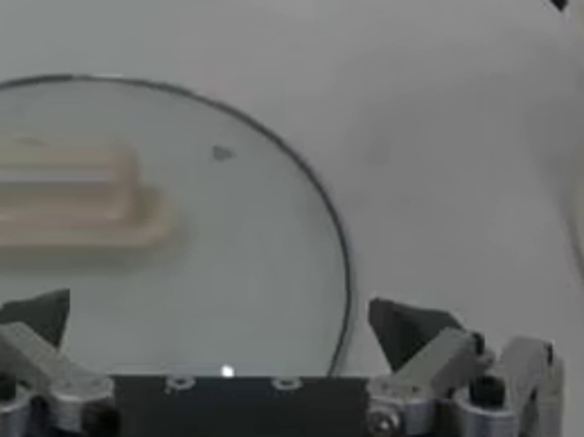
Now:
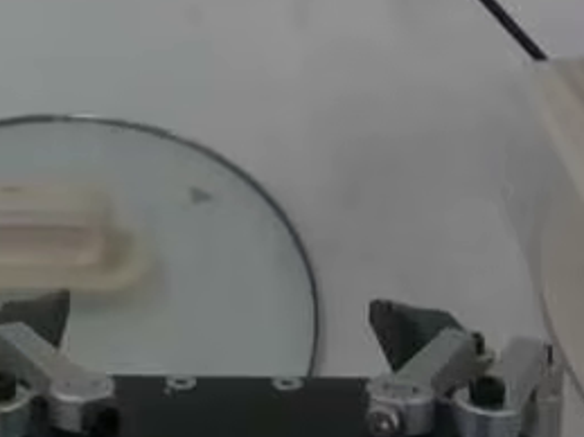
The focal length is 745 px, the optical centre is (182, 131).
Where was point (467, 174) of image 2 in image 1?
[495, 130]
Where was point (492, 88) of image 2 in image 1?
[516, 45]
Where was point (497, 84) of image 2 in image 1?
[521, 41]
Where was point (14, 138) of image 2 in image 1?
[29, 98]
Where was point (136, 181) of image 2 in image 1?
[156, 139]
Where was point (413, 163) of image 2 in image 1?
[439, 119]
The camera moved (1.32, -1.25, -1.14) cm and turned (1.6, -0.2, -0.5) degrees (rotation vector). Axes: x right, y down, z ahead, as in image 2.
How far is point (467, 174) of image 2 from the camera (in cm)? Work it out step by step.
Match in image 1: (495, 130)
Lens distortion: small
With the camera's turn undone = (495, 130) rotated by (-1.6, 0.2, 0.5) degrees = (498, 154)
Shift in x = 498 - 467 = 31 px
Pixels from centre = 498 - 182 = 316 px
Depth = (focal length × move right - pixels from centre × move ahead) / shift = (745 × 1.32 - 316 × (-1.14)) / 31 = (983.4 - (-360.24)) / 31 = 1343.64 / 31 = 43.3 cm
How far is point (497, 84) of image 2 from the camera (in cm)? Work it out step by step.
Match in image 1: (521, 41)
Lens distortion: small
With the camera's turn undone = (521, 41) rotated by (-1.6, 0.2, 0.5) degrees = (524, 65)
Shift in x = 524 - 497 = 27 px
Pixels from centre = 524 - 182 = 342 px
Depth = (focal length × move right - pixels from centre × move ahead) / shift = (745 × 1.32 - 342 × (-1.14)) / 27 = (983.4 - (-389.88)) / 27 = 1373.28 / 27 = 50.9 cm
